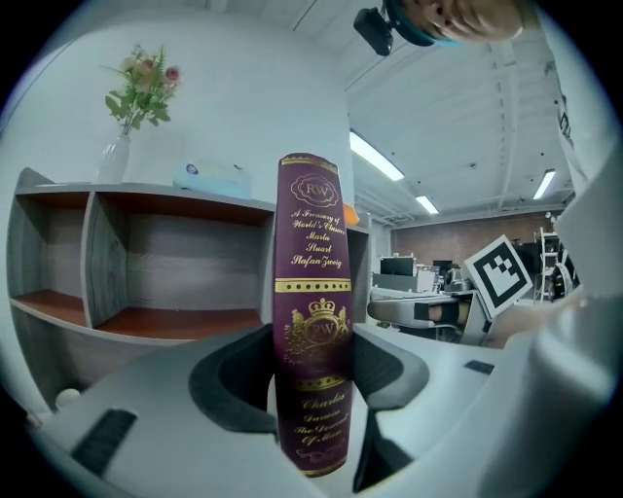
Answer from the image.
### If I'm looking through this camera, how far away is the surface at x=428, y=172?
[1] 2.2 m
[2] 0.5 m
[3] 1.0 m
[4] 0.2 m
[1]

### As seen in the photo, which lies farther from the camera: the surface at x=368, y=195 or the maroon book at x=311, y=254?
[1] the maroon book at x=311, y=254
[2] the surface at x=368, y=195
[2]

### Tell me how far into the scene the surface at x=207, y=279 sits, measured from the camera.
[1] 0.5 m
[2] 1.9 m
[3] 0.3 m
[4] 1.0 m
[3]

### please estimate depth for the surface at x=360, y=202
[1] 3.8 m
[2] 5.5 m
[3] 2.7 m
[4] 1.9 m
[1]

